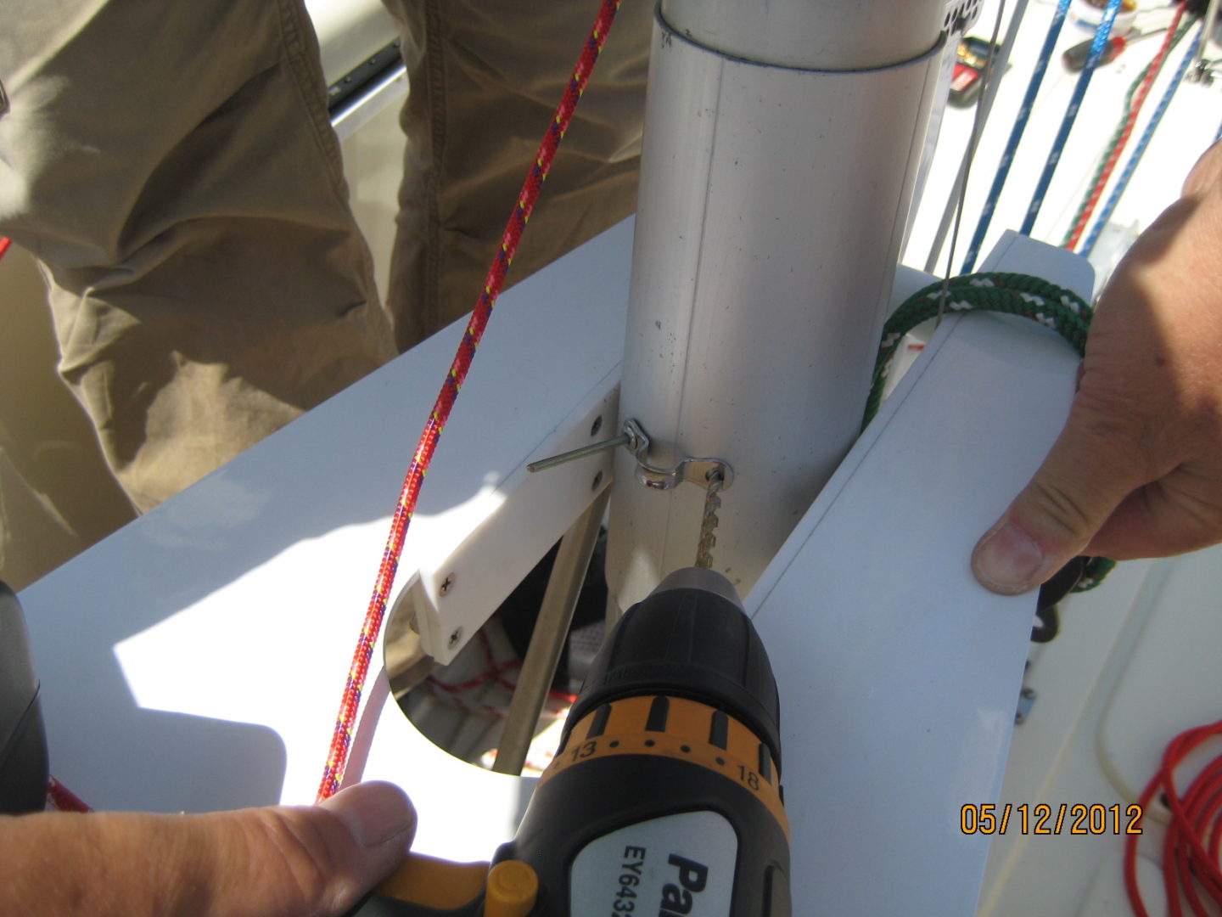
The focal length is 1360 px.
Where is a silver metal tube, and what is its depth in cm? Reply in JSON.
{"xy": [549, 637], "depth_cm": 78.3}
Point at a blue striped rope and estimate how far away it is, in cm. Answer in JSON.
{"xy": [1141, 147], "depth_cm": 100.0}
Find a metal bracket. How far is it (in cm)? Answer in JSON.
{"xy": [644, 469], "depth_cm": 67.4}
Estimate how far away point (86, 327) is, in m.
0.881
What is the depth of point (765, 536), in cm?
70.0
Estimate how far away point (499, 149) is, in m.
1.097
